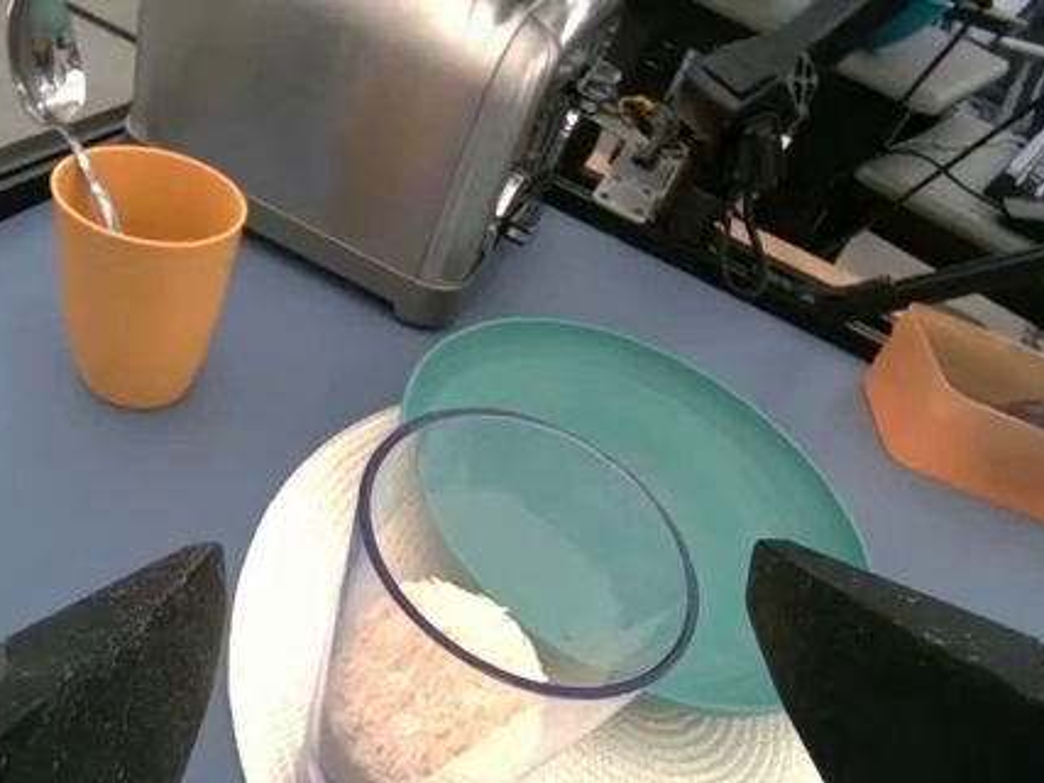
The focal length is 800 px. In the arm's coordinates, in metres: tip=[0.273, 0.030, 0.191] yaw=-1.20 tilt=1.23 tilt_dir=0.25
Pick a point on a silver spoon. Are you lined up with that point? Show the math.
Silver spoon: at (59, 99)
Spot straight below the gripper: below the image
Offset right in the image ≈ -0.141 m
Offset up in the image ≈ 0.265 m
Image right, in the arm's axes = (cos(yaw), sin(yaw)) = (cos(-1.20), sin(-1.20)) = (0.362, -0.932)
Image up, in the arm's axes = (-sin(yaw), cos(yaw)) = (0.932, 0.362)
Move = offset right * image right + offset up * image up = -0.141 * (0.362, -0.932) + 0.265 * (0.932, 0.362) = (0.196, 0.227) m
Goal = tip + move = (0.273, 0.030) + (0.196, 0.227) = (0.469, 0.257) m
Distance to move = sqrt(0.196^2 + 0.227^2) = 0.300 m
Lined up (within 0.02 m)? 0.300 >= 0.02, so no
